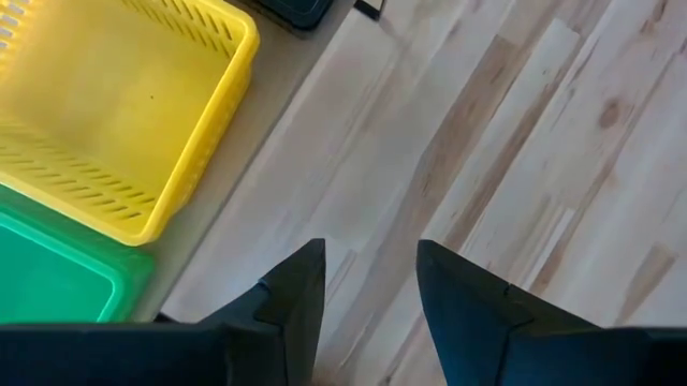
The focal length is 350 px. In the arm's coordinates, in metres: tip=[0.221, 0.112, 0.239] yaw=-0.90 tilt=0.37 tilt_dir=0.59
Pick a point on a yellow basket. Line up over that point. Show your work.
Yellow basket: pixel (125, 70)
Spot straight below the gripper: (349, 219)
Gap right in the image ≈ -0.147 m
Gap up in the image ≈ 0.101 m
Image right, in the arm's axes = (cos(yaw), sin(yaw)) = (cos(-0.90), sin(-0.90)) = (0.622, -0.783)
Image up, in the arm's axes = (-sin(yaw), cos(yaw)) = (0.783, 0.622)
Move = gap right · image right + gap up · image up = -0.147 · (0.622, -0.783) + 0.101 · (0.783, 0.622) = (-0.012, 0.178) m
New position = tip + move = (0.221, 0.112) + (-0.012, 0.178) = (0.209, 0.290) m
Length of the move = √((-0.012)² + 0.178²) = 0.178 m
Already lined up (within 0.02 m)? 0.178 ≥ 0.02, so no
